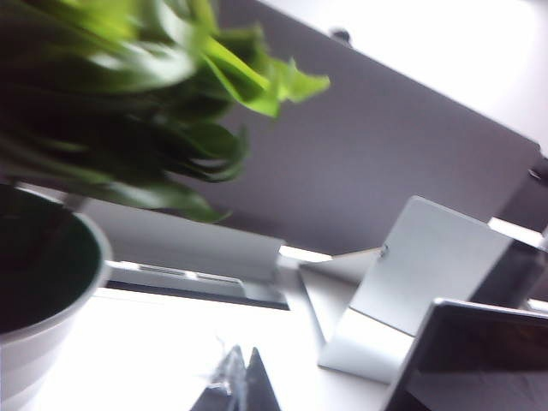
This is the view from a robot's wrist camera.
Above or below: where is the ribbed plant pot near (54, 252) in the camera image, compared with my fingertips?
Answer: Above.
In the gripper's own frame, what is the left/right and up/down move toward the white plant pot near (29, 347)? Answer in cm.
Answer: Left by 12.4 centimetres, down by 8.5 centimetres.
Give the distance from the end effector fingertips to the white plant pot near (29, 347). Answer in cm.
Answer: 16.9 centimetres.
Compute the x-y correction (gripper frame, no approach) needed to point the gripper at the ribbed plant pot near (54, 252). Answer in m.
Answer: Left by 0.151 metres, down by 0.081 metres.
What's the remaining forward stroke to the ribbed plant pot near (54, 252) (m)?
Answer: 0.158 metres.
